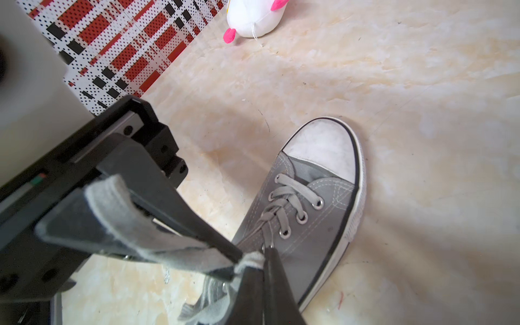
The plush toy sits 12.3 inches from the camera.
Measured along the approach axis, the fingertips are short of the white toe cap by 3.7 inches.
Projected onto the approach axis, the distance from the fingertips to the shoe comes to 1.8 inches.
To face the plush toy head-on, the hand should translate 0.6 inches to the left and 6.1 inches up.
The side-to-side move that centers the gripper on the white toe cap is 2.1 inches to the right.
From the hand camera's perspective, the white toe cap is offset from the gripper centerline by 1.0 inches up.
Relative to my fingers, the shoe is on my right.
